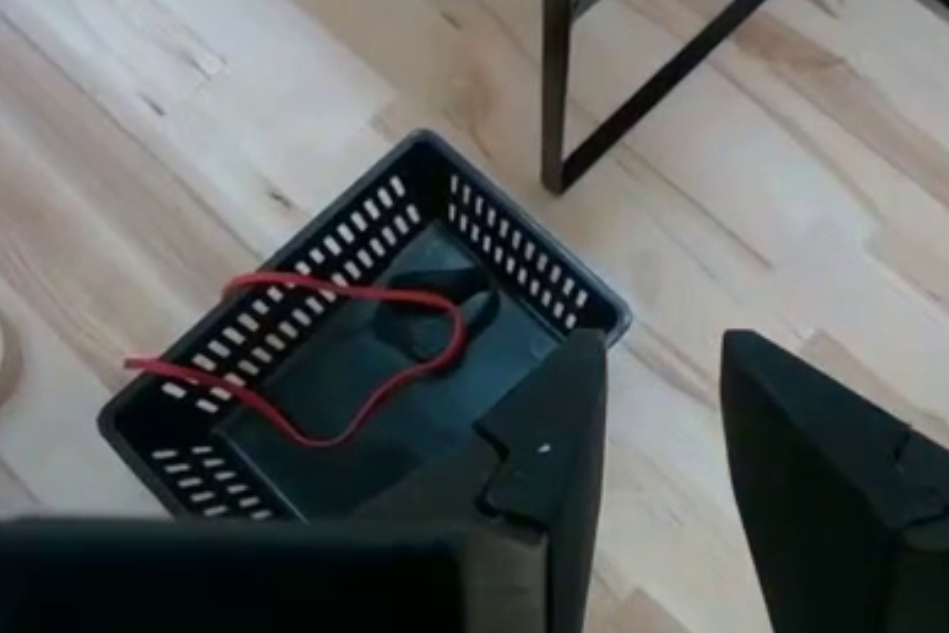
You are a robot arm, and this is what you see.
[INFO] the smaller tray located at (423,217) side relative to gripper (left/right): Left.
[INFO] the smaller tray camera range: 0.341 m.
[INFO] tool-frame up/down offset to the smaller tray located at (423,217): 0.061 m down.
